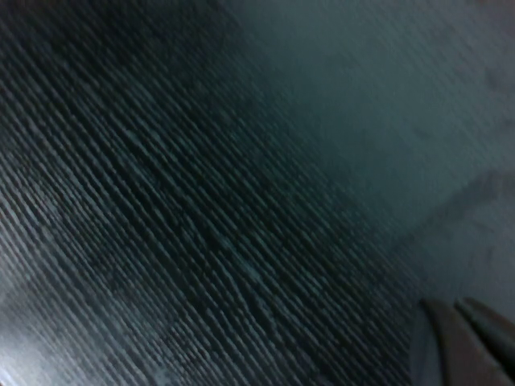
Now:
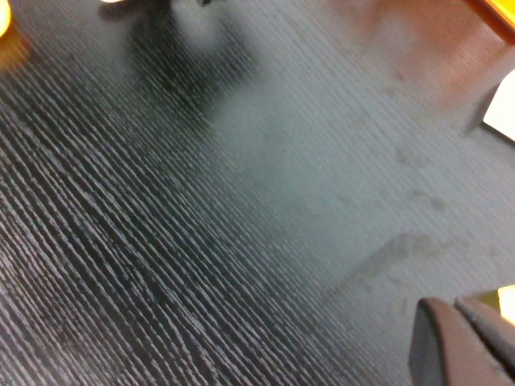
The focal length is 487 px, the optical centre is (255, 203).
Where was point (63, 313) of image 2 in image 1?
[113, 259]
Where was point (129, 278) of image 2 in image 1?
[179, 223]
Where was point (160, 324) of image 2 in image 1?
[214, 272]
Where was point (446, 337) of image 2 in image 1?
on the gripper
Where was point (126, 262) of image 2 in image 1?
[176, 206]
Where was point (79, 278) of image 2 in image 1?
[127, 223]
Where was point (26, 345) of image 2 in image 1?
[77, 292]
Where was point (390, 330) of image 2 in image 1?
[472, 282]
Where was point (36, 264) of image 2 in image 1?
[82, 209]
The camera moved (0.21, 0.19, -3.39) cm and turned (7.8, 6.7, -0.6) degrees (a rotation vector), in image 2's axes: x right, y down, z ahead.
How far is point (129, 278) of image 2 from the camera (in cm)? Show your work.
Same point in image 1: (179, 223)
Lens distortion: small
With the camera's turn undone = (179, 223) rotated by (-7.8, -6.7, 0.6) degrees = (117, 291)
Disparity in y = 291 - 278 = 13 px
Pixels from centre = 291 - 203 = 88 px
Depth = (focal length * move down - pixels from centre * move ahead) / disparity = (487 * 0.19 - 88 * (-3.39)) / 13 = (92.53 - (-298.32)) / 13 = 390.85 / 13 = 30.1 cm
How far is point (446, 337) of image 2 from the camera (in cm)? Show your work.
Same point in image 1: it moves with the camera, so can't triangulate
Depth: about 9.4 cm
